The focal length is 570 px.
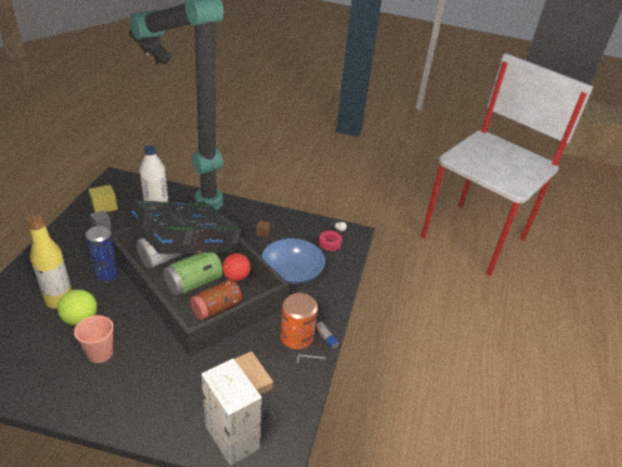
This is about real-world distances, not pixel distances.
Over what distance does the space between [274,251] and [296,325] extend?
1.012 ft

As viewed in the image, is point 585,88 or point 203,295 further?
point 585,88

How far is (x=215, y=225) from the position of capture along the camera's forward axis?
4.474 feet

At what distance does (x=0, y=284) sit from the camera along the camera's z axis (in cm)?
135.5

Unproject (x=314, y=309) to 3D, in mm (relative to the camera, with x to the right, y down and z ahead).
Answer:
(7, 163, 1218)

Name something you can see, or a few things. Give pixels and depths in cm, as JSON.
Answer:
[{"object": "bottle", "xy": [48, 263], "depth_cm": 122.8}, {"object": "block", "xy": [103, 198], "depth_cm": 156.0}, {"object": "cup", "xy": [95, 333], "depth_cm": 122.2}, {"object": "box", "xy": [183, 227], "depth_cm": 129.1}]

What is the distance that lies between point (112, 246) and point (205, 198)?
0.340 m

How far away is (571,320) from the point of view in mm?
2499

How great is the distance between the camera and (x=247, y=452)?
3.471 ft

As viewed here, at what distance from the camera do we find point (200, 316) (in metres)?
1.295

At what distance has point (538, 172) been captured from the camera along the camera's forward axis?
2.568 m

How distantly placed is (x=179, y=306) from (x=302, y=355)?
0.313 meters

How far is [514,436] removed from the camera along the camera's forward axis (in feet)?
6.636

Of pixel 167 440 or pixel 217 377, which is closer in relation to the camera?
pixel 217 377

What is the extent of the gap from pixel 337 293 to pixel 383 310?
108.8 cm

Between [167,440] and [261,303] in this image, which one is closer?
[167,440]

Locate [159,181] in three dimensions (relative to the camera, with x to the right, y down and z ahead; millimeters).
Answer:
(-396, -135, 1532)

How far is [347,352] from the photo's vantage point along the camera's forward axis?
226.9 centimetres
